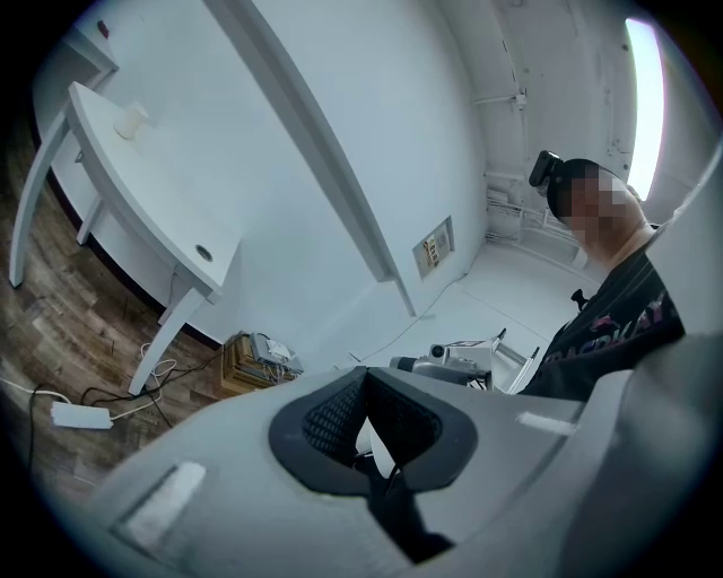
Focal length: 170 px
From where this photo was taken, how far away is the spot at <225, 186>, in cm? about 64.5cm
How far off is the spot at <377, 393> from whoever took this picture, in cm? about 9.2cm
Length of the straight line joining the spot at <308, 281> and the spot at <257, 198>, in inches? about 24.2in
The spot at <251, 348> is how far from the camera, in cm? about 91.7cm
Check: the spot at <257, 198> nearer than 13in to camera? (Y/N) N
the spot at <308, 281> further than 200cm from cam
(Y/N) N
